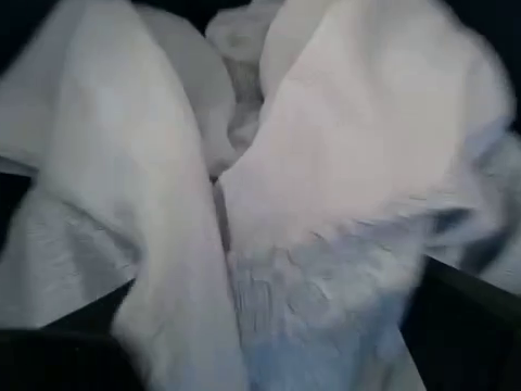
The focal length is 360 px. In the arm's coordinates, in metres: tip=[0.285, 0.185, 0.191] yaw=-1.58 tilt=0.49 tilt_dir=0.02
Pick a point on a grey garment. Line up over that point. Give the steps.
Grey garment: at (66, 261)
Spot straight below the gripper: (303, 256)
Gap right in the image: about -0.085 m
Gap up in the image: about -0.004 m
Image right, in the arm's axes = (cos(yaw), sin(yaw)) = (cos(-1.58), sin(-1.58)) = (-0.009, -1.000)
Image up, in the arm's axes = (-sin(yaw), cos(yaw)) = (1.000, -0.009)
Move = gap right * image right + gap up * image up = -0.085 * (-0.009, -1.000) + (-0.004) * (1.000, -0.009) = (-0.003, 0.085) m
New position = tip + move = (0.285, 0.185) + (-0.003, 0.085) = (0.282, 0.270) m
Length of the move = sqrt((-0.003)^2 + 0.085^2) = 0.085 m
Lined up before moving (within 0.02 m)? 0.085 >= 0.02, so no
